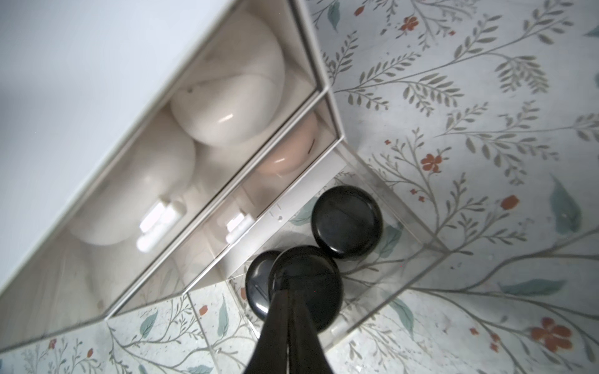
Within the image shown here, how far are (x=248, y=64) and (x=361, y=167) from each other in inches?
4.86

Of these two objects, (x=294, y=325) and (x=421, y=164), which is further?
(x=421, y=164)

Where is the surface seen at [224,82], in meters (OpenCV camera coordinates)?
(-0.023, -0.033, 0.073)

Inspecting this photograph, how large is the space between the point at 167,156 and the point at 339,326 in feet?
0.509

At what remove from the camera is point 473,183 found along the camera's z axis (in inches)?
5.54

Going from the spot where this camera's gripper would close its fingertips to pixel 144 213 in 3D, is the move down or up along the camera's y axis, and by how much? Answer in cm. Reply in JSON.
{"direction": "up", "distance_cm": 4.1}

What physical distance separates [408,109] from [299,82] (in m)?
0.122

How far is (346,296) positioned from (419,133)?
0.416ft

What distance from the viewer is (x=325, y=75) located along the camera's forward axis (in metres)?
0.079

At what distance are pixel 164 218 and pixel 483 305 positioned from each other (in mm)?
180

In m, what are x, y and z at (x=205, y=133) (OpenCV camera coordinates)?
(-0.032, -0.017, 0.079)

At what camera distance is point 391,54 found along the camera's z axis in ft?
0.584

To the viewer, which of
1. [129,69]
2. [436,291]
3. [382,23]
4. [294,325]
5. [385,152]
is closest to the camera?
[129,69]

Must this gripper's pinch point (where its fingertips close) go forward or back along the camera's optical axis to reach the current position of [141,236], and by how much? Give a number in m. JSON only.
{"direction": "back", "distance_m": 0.023}

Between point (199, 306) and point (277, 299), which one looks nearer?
point (277, 299)

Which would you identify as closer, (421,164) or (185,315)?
(421,164)

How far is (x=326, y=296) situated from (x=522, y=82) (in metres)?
0.188

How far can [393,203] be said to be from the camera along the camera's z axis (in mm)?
156

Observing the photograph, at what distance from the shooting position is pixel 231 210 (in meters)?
0.116

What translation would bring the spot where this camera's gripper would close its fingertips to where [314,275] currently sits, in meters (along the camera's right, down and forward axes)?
(0.016, 0.006, 0.044)

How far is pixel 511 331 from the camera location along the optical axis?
12.1 centimetres

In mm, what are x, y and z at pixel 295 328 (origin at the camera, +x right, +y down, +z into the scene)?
(2, 45, 70)

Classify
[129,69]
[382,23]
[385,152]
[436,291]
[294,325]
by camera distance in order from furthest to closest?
[382,23] → [385,152] → [436,291] → [294,325] → [129,69]

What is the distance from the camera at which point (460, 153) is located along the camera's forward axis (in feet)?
0.481

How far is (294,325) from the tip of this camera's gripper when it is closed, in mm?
24

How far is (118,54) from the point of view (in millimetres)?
52

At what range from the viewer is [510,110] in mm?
141
